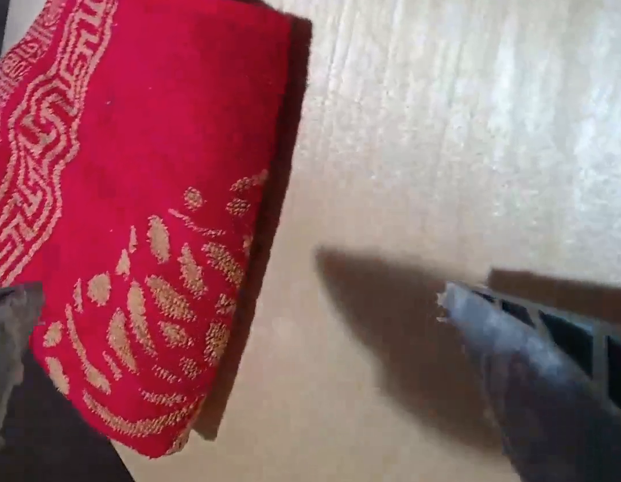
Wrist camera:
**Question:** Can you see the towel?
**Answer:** yep

